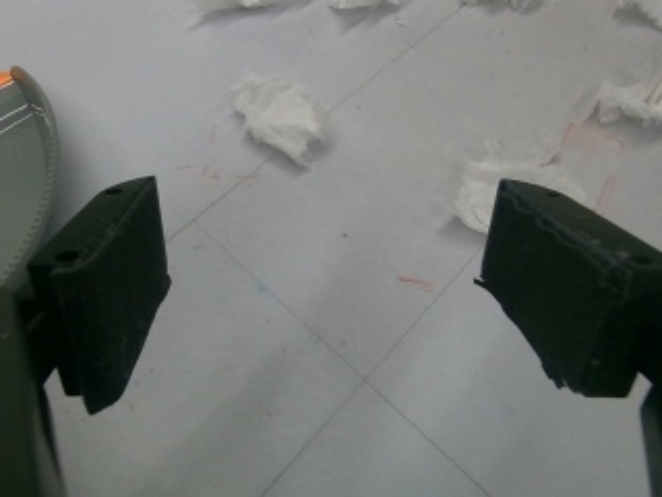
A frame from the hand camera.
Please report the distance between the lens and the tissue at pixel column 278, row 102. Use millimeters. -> ~211 mm
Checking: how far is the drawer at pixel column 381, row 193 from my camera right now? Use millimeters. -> no drawer in this image
